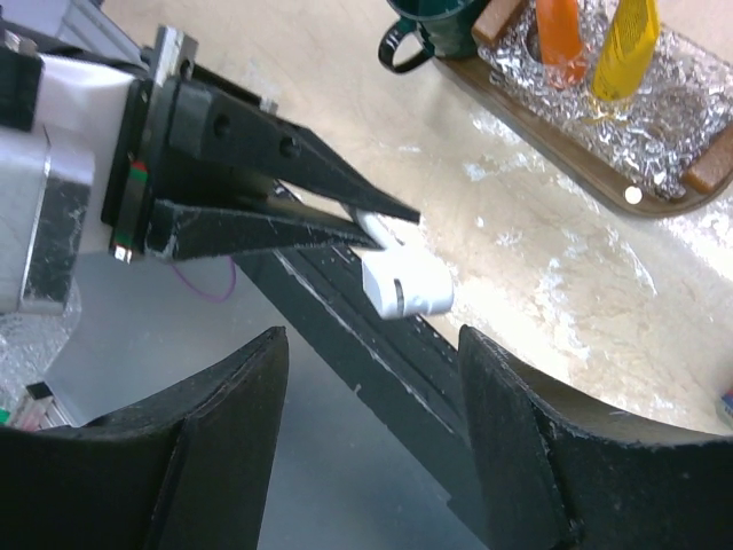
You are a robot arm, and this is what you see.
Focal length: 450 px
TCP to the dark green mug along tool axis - 267 millimetres.
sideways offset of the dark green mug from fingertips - 48 millimetres right.
